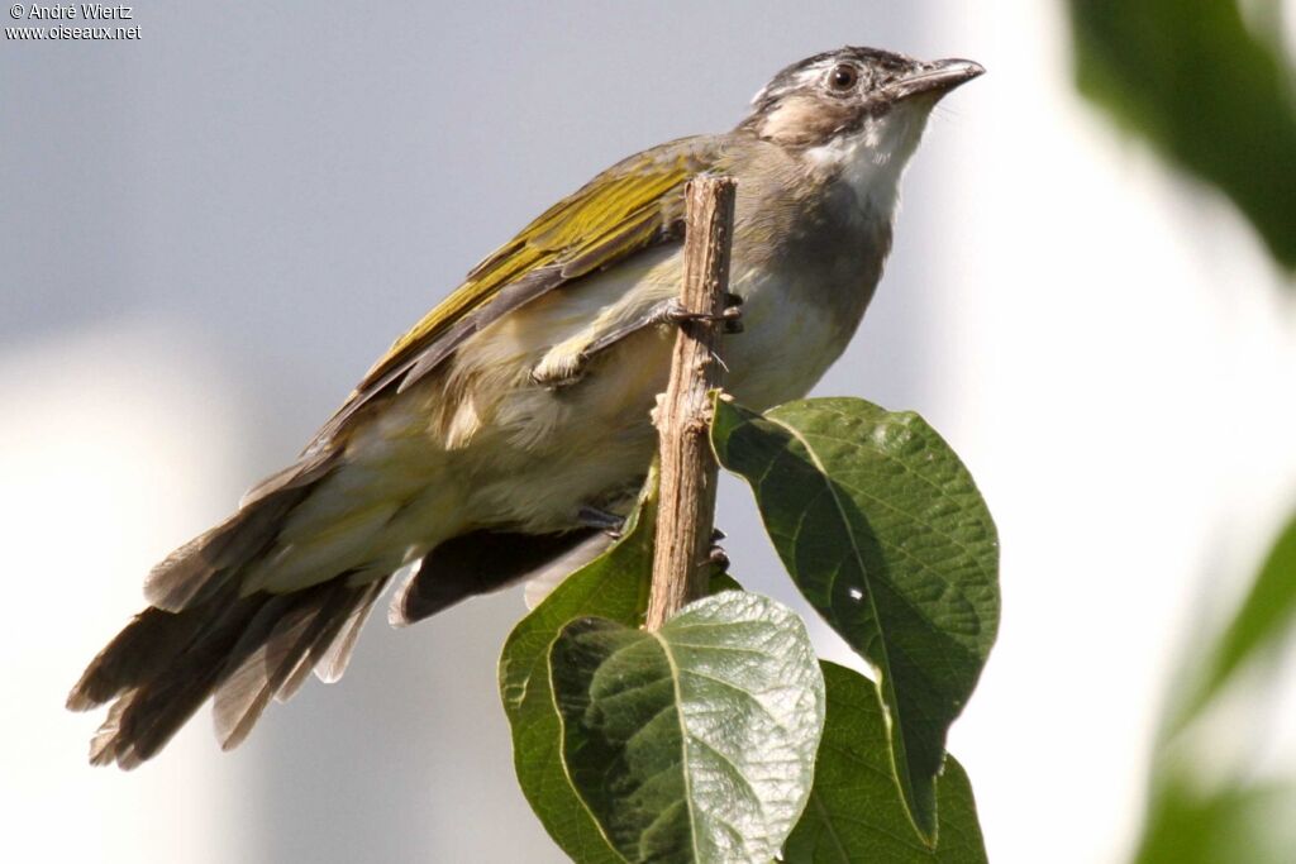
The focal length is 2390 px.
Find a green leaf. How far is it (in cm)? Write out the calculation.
Location: (878, 554)
Edge pixels: (809, 399), (933, 843)
Span in the image = sqrt((933 - 809)**2 + (843 - 399)**2) = 461 px
Physical span ~ 7.5 cm
Distance = focal length * physical span / span in the image = 2390 * 7.5 / 461 = 38.9 cm
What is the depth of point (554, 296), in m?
0.607
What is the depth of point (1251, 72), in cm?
32.8
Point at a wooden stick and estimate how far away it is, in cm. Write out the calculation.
Location: (694, 404)
Edge pixels: (658, 626), (713, 178)
Span in the image = sqrt((713 - 658)**2 + (626 - 178)**2) = 451 px
Physical span ~ 7.9 cm
Distance = focal length * physical span / span in the image = 2390 * 7.9 / 451 = 41.9 cm
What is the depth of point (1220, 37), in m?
0.330
